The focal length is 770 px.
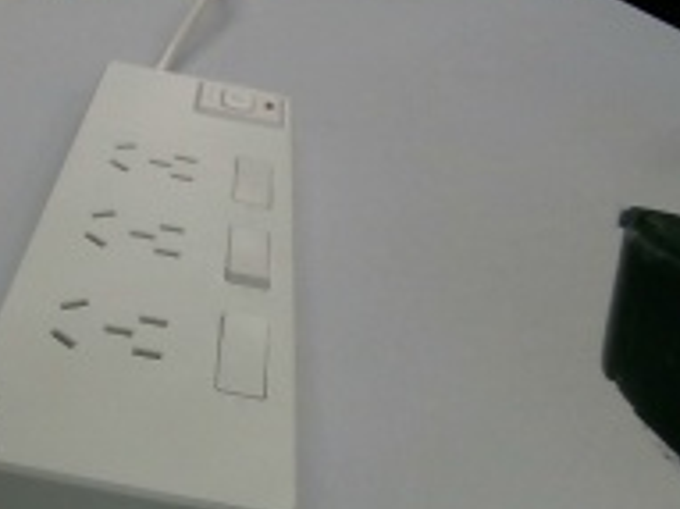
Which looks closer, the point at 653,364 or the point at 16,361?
the point at 653,364

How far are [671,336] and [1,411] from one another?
0.150 m

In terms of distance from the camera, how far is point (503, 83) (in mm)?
491

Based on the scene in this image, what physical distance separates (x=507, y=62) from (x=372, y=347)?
31.1 centimetres

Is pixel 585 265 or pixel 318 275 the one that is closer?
pixel 318 275

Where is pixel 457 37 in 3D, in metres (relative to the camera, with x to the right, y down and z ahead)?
(0.077, -0.147, 0.536)

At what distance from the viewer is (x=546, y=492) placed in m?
0.246

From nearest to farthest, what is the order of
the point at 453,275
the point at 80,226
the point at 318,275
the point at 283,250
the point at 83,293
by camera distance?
the point at 83,293 < the point at 80,226 < the point at 283,250 < the point at 318,275 < the point at 453,275

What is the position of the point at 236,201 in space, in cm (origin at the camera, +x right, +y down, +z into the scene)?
(-3.7, -1.9, 27.4)

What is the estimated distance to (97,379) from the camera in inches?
7.70

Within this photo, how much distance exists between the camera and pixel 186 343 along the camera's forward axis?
21.5cm

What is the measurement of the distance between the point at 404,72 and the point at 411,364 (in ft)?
0.799

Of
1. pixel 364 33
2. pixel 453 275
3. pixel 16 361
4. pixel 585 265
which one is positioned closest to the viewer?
pixel 16 361

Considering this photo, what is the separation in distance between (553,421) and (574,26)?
1.415 feet

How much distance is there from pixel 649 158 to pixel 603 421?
224 mm

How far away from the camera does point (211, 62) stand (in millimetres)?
411

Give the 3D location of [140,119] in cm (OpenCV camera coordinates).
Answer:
(-8.0, -5.4, 29.9)

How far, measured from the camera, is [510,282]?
32.5 cm

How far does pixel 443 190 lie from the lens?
369 millimetres

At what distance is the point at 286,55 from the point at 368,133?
0.282ft

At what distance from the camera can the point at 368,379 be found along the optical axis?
0.259 metres

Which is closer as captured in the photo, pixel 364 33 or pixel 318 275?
pixel 318 275

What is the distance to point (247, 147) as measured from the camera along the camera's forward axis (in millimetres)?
304
